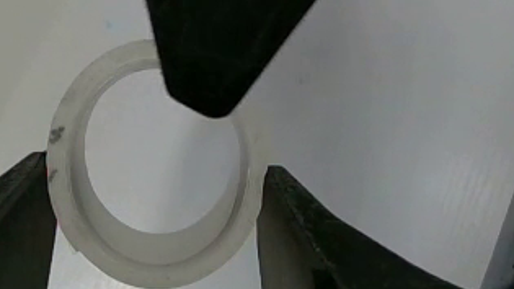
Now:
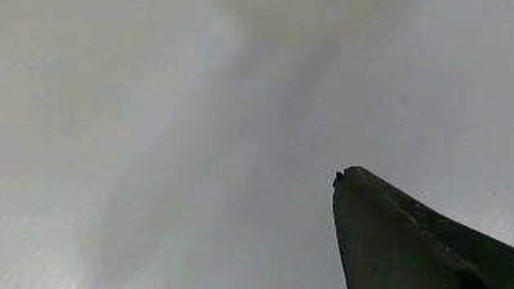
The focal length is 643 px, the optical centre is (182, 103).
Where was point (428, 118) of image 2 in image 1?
[331, 89]
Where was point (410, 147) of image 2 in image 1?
[319, 125]
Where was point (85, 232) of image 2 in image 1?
out of view
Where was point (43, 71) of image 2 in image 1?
out of view
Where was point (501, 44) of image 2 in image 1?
out of view
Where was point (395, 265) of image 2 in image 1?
on the gripper
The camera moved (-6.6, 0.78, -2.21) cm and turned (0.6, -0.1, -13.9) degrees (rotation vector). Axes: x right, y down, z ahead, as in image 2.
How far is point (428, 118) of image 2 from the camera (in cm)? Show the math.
Same point in image 1: (331, 89)
Lens distortion: small
With the camera's turn undone = (331, 89) rotated by (-0.6, 0.1, 13.9) degrees = (330, 132)
Disparity in x = 330 - 428 = -98 px
Pixels from centre = 330 - 182 = 148 px
Depth = (focal length * move right - pixels from centre * move ahead) / disparity = (643 * (-6.6) - 148 * (-2.21)) / (-98) = (-4243.8 - (-327.08)) / (-98) = -3916.72 / (-98) = 40.0 cm
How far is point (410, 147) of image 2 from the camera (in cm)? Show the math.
Same point in image 1: (319, 125)
Lens distortion: small
With the camera's turn undone = (319, 125) rotated by (-0.6, 0.1, 13.9) degrees = (310, 164)
Disparity in x = 310 - 410 = -100 px
Pixels from centre = 310 - 182 = 128 px
Depth = (focal length * move right - pixels from centre * move ahead) / disparity = (643 * (-6.6) - 128 * (-2.21)) / (-100) = (-4243.8 - (-282.88)) / (-100) = -3960.92 / (-100) = 39.6 cm
